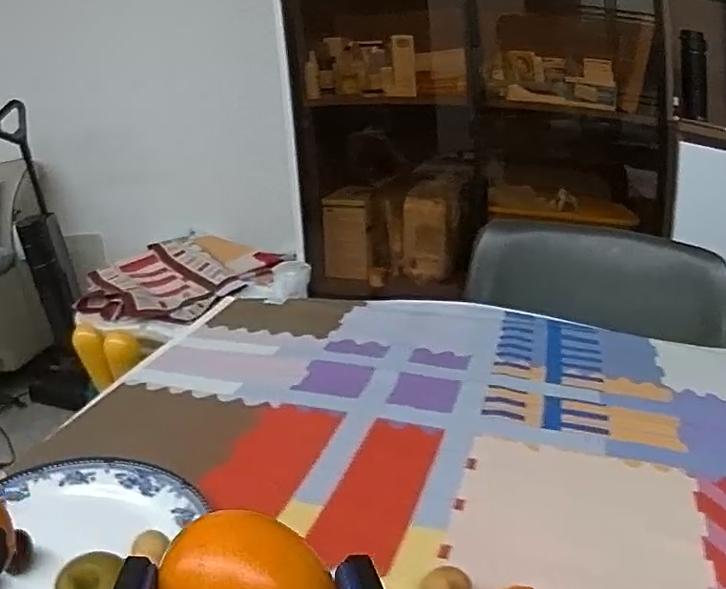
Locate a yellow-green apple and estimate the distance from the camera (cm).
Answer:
[88, 583], 24.7 cm

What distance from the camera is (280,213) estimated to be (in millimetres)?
1740

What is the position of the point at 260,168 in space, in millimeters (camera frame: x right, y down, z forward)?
(-289, -381, 1712)

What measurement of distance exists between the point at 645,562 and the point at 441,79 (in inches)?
45.34

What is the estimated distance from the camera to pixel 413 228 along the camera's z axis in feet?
4.688

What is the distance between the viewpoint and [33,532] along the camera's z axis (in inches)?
13.03

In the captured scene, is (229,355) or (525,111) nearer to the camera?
(229,355)

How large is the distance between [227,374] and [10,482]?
244 millimetres

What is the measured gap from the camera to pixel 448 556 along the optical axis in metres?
0.334

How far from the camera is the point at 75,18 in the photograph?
66.13 inches

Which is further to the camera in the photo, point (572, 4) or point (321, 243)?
point (321, 243)

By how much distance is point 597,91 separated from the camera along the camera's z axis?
3.883 ft

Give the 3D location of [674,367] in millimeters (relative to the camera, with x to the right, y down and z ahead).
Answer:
(348, 61, 585)

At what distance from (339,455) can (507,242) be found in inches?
16.14

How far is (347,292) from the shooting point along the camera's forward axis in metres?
1.446

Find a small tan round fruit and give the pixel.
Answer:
[150, 545]

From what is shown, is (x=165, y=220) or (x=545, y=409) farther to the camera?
(x=165, y=220)

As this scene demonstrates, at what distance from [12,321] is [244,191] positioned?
39.51 inches

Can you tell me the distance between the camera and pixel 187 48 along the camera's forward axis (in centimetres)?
163.4
